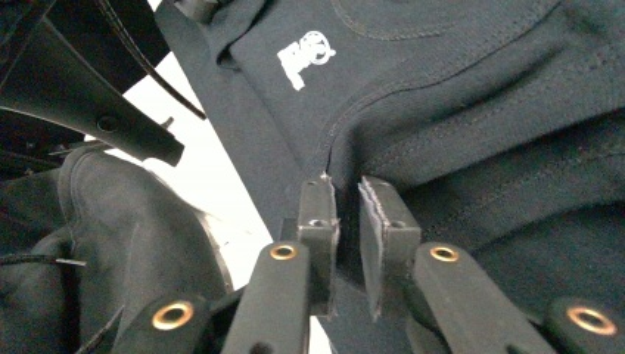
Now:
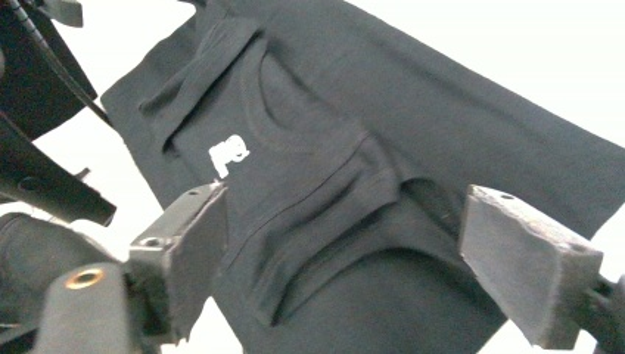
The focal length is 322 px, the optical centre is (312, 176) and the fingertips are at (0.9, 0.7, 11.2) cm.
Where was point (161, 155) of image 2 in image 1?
[219, 72]
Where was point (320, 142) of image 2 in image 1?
[462, 12]
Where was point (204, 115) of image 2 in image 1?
[273, 10]
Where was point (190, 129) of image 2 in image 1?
[254, 30]
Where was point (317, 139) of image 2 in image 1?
[457, 8]
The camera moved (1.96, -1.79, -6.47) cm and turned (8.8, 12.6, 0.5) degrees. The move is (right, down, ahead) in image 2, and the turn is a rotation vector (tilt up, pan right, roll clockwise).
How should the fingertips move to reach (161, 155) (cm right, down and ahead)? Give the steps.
Match in image 1: (219, 72)
Lens distortion: small
Corrected for the turn = (219, 72) rotated by (-8.8, -12.6, -0.5) degrees = (140, 119)
Disparity in y = 119 - 155 = -36 px
Pixels from centre = 119 - 176 = -57 px
Depth = (focal length * move down - pixels from centre * move ahead) / disparity = (322 * (-1.79) - (-57) * (-6.47)) / (-36) = (-576.38 - 368.79) / (-36) = -945.17 / (-36) = 26.3 cm
Right of the camera = (x - centre x) * depth / focal length = (161 - 312) * 26.3 / 322 = -12.3 cm
Down from the camera = (y - centre y) * depth / focal length = (155 - 176) * 26.3 / 322 = -1.7 cm
From the fingertips = (right, down, depth) - fingertips = (-12.3, -1.7, 26.3) - (0.9, 0.7, 11.2) = (-13.2, -2.4, 15.1) cm
If I closed now, would that point be between the fingertips? no
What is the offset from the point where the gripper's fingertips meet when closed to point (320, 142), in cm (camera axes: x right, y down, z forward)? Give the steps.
Match in image 1: (462, 12)
Lens distortion: small
Corrected for the turn = (462, 12) rotated by (-8.8, -12.6, -0.5) degrees = (375, 78)
Disparity in y = 78 - 142 = -64 px
Pixels from centre = 78 - 176 = -98 px
Depth = (focal length * move down - pixels from centre * move ahead) / disparity = (322 * (-1.79) - (-98) * (-6.47)) / (-64) = (-576.38 - 634.06) / (-64) = -1210.44 / (-64) = 18.9 cm
Right of the camera = (x - centre x) * depth / focal length = (320 - 312) * 18.9 / 322 = 0.5 cm
Down from the camera = (y - centre y) * depth / focal length = (142 - 176) * 18.9 / 322 = -2.0 cm
From the fingertips = (right, down, depth) - fingertips = (0.5, -2.0, 18.9) - (0.9, 0.7, 11.2) = (-0.4, -2.7, 7.7) cm
If I closed now, would that point be between the fingertips? no
